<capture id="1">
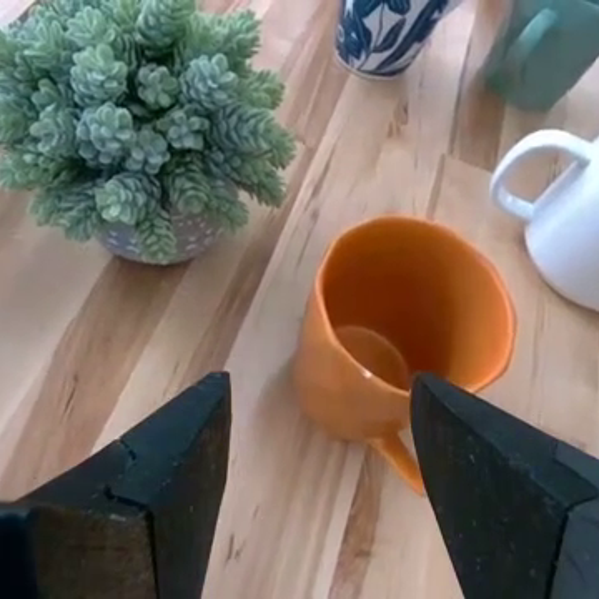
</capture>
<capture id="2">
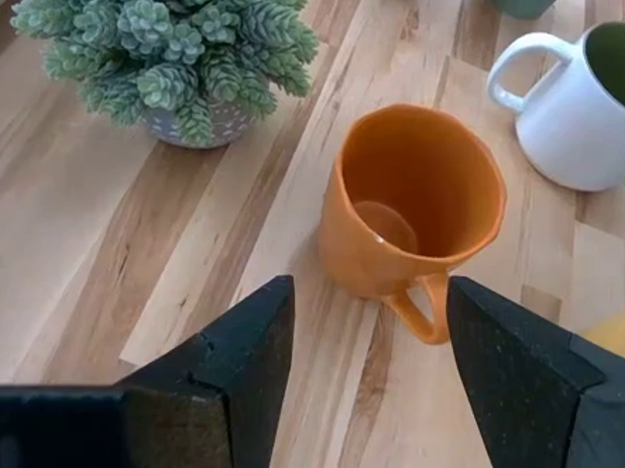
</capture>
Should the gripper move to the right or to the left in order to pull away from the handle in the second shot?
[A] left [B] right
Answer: A
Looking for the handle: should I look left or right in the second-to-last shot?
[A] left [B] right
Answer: B
